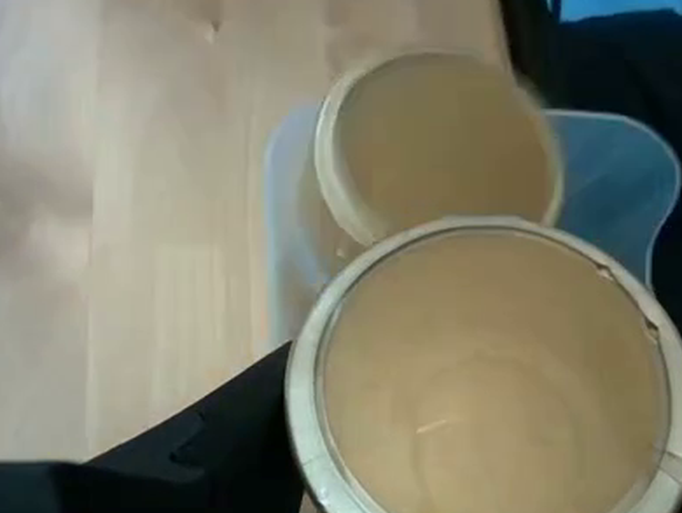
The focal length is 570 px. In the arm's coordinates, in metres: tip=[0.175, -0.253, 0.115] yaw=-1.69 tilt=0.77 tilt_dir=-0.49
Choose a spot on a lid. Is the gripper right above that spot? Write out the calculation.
Lid: at (299, 407)
Going straight down, the gripper lands at: (458, 367)
Offset right in the picture: about -0.034 m
Offset up in the picture: about -0.011 m
Picture right, in the arm's axes = (cos(yaw), sin(yaw)) = (cos(-1.69), sin(-1.69)) = (-0.119, -0.993)
Picture up, in the arm's axes = (-sin(yaw), cos(yaw)) = (0.993, -0.119)
Move = offset right * picture right + offset up * picture up = -0.034 * (-0.119, -0.993) + (-0.011) * (0.993, -0.119) = (-0.007, 0.035) m
New position = tip + move = (0.175, -0.253) + (-0.007, 0.035) = (0.168, -0.218) m
Distance to move = sqrt((-0.007)^2 + 0.035^2) = 0.036 m
Lined up (within 0.02 m)? 0.036 >= 0.02, so no
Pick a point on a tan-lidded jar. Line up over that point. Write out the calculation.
Tan-lidded jar: at (488, 403)
Going straight down, the gripper lands at: (458, 367)
Offset right in the picture: about -0.007 m, ignoring height (the point only appears right of the landing spot because of the viewpoint)
Offset up in the picture: about -0.010 m
Picture right, in the arm's axes = (cos(yaw), sin(yaw)) = (cos(-1.69), sin(-1.69)) = (-0.119, -0.993)
Picture up, in the arm's axes = (-sin(yaw), cos(yaw)) = (0.993, -0.119)
Move = offset right * picture right + offset up * picture up = -0.007 * (-0.119, -0.993) + (-0.010) * (0.993, -0.119) = (-0.009, 0.008) m
New position = tip + move = (0.175, -0.253) + (-0.009, 0.008) = (0.166, -0.245) m
Distance to move = sqrt((-0.009)^2 + 0.008^2) = 0.012 m
Lined up before the move (within 0.02 m)? 0.012 < 0.02, so yes
